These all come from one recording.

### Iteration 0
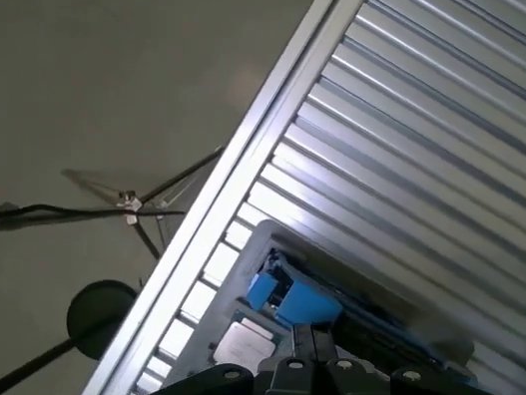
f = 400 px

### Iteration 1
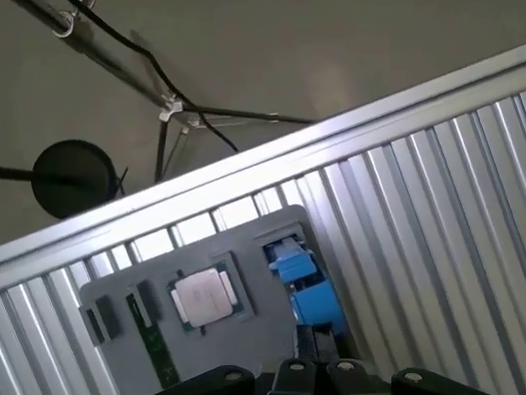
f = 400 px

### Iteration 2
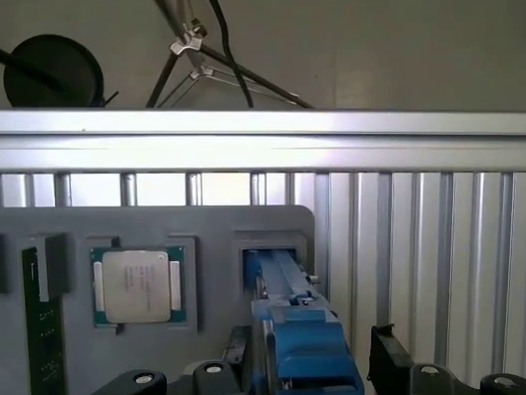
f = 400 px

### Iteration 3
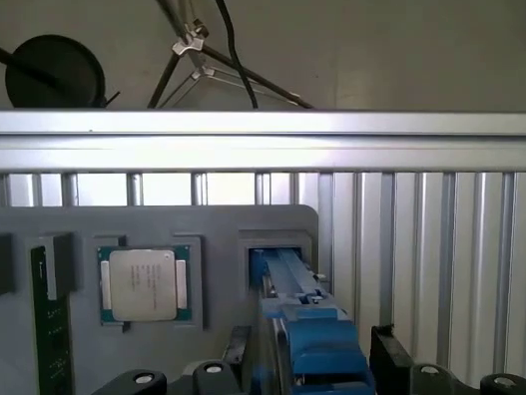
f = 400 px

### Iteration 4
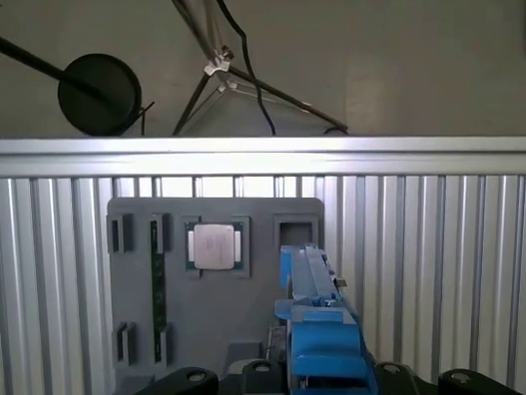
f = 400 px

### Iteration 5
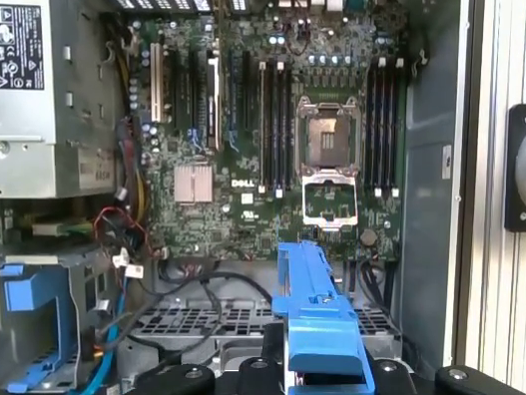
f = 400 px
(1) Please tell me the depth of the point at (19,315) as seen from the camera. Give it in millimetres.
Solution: 384 mm
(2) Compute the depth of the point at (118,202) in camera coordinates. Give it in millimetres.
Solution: 479 mm
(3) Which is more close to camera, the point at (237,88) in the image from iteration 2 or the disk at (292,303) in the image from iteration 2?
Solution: the disk at (292,303) in the image from iteration 2
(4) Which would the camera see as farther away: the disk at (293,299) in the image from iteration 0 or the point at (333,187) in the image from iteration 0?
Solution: the point at (333,187) in the image from iteration 0
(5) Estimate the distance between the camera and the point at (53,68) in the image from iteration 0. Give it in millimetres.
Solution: 1219 mm
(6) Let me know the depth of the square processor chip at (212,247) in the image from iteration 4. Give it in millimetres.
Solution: 365 mm
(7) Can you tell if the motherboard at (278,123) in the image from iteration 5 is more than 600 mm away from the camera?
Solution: no
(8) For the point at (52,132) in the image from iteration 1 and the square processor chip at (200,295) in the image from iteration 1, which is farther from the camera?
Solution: the point at (52,132) in the image from iteration 1
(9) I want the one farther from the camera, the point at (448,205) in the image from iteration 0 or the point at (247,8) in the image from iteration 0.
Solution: the point at (247,8) in the image from iteration 0
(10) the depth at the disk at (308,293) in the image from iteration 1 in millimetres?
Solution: 184 mm
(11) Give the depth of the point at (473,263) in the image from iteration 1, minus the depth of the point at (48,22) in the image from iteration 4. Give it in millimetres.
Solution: -855 mm
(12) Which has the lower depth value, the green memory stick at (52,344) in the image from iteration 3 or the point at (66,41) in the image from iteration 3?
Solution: the green memory stick at (52,344) in the image from iteration 3
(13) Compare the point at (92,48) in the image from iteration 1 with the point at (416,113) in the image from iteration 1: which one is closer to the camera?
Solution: the point at (416,113) in the image from iteration 1
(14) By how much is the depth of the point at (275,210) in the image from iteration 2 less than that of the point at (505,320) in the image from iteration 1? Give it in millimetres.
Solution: 92 mm
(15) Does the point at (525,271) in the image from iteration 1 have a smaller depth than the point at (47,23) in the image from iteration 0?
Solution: yes
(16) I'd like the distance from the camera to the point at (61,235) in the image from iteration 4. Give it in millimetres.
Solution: 387 mm
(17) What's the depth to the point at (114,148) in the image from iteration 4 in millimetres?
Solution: 382 mm
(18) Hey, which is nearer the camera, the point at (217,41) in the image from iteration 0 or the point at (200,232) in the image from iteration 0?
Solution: the point at (200,232) in the image from iteration 0
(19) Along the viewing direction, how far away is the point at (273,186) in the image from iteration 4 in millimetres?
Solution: 385 mm
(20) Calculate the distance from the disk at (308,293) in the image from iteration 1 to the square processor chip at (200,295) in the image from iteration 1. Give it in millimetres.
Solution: 159 mm
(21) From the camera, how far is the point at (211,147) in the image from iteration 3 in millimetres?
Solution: 247 mm
